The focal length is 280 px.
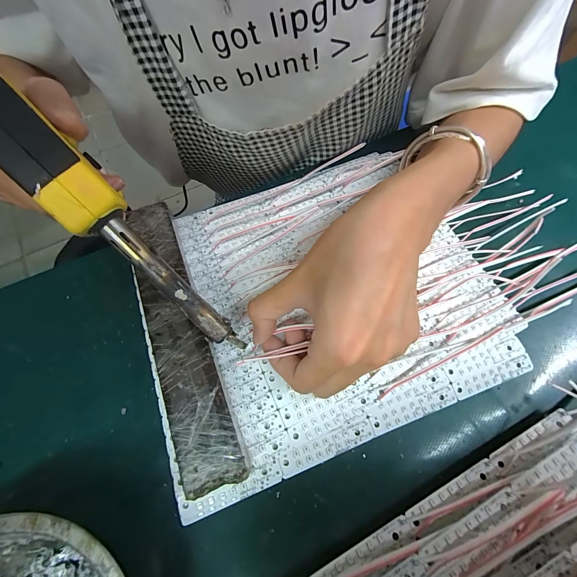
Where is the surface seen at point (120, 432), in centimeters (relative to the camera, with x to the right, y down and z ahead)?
(-10.7, 9.1, 17.9)

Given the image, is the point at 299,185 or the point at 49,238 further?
the point at 49,238

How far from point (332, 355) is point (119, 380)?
0.490 ft

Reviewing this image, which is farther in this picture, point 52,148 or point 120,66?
point 120,66

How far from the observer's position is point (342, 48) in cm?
17.1

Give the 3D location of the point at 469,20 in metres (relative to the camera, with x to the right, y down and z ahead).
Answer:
(0.119, -0.177, 0.186)

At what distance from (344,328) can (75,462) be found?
18.2 cm

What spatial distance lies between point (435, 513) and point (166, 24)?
31.2 cm

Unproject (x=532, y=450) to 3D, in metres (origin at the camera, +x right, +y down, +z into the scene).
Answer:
(0.142, 0.094, 0.164)

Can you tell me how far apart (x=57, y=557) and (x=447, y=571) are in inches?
7.82

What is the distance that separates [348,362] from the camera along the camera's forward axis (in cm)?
13.2

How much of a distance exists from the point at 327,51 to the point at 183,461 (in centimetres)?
25.0

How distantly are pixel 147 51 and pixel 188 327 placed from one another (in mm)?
171

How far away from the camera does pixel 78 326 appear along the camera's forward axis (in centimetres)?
20.6

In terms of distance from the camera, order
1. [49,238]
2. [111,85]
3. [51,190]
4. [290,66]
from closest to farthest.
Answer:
[51,190]
[290,66]
[111,85]
[49,238]

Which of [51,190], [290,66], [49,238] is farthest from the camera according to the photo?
[49,238]

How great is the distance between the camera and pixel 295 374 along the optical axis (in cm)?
15.6

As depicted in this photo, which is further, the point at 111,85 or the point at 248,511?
the point at 111,85

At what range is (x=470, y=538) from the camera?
140mm

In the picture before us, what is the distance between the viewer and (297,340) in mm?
178

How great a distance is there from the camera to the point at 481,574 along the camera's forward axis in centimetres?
13.4

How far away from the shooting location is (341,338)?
0.130 metres

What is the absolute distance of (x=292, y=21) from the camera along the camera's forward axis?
0.507 ft
